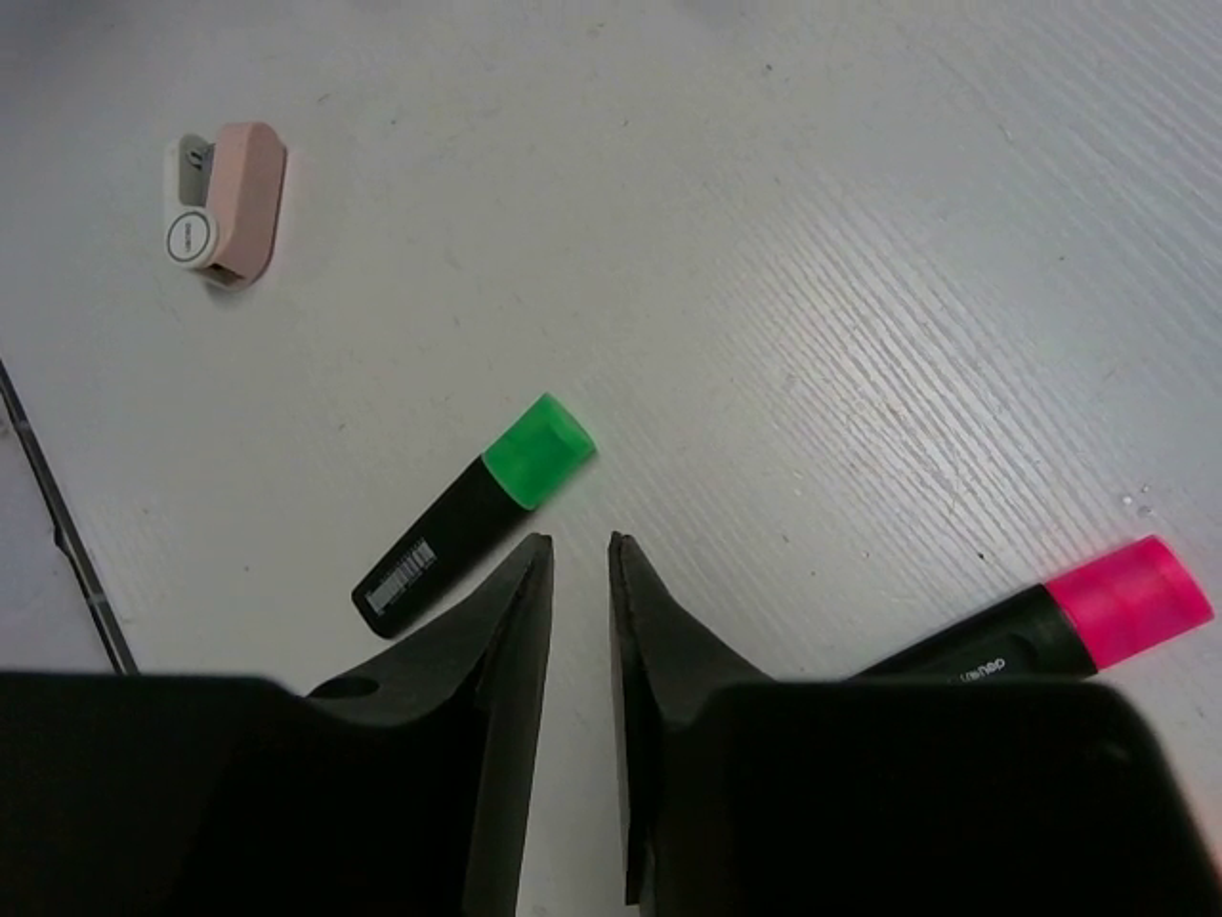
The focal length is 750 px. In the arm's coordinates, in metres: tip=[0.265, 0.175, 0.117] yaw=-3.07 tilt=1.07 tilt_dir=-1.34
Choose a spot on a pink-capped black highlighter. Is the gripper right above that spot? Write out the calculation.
Pink-capped black highlighter: at (1131, 600)
Going straight down, the gripper lands at: (680, 569)
Offset right in the image ≈ 0.126 m
Offset up in the image ≈ -0.009 m
Image right, in the arm's axes = (cos(yaw), sin(yaw)) = (cos(-3.07), sin(-3.07)) = (-0.997, -0.072)
Image up, in the arm's axes = (-sin(yaw), cos(yaw)) = (0.072, -0.997)
Move = offset right · image right + offset up · image up = 0.126 · (-0.997, -0.072) + (-0.009) · (0.072, -0.997) = (-0.126, 0.000) m
New position = tip + move = (0.265, 0.175) + (-0.126, 0.000) = (0.139, 0.175) m
Length of the move = √((-0.126)² + 0.000²) = 0.126 m
Lined up (within 0.02 m)? 0.126 ≥ 0.02, so no
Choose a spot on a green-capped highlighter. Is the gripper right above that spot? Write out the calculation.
Green-capped highlighter: at (545, 447)
Going straight down, the gripper lands at: (680, 569)
Offset right in the image ≈ -0.043 m
Offset up in the image ≈ 0.041 m
Image right, in the arm's axes = (cos(yaw), sin(yaw)) = (cos(-3.07), sin(-3.07)) = (-0.997, -0.072)
Image up, in the arm's axes = (-sin(yaw), cos(yaw)) = (0.072, -0.997)
Move = offset right · image right + offset up · image up = -0.043 · (-0.997, -0.072) + 0.041 · (0.072, -0.997) = (0.046, -0.038) m
New position = tip + move = (0.265, 0.175) + (0.046, -0.038) = (0.311, 0.137) m
Length of the move = √(0.046² + (-0.038)²) = 0.060 m
Lined up (within 0.02 m)? 0.060 ≥ 0.02, so no
